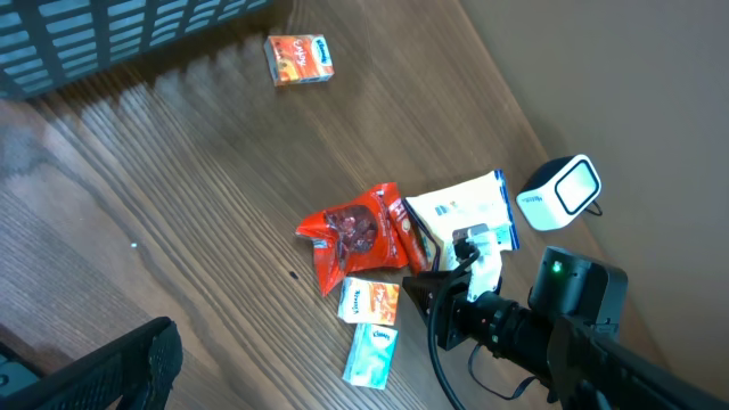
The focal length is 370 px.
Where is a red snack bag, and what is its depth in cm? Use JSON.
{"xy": [350, 229], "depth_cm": 42.6}
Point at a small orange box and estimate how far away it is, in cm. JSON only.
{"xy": [297, 52], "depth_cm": 43.6}
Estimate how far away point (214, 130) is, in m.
0.405
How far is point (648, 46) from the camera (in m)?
0.526
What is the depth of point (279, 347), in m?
0.419
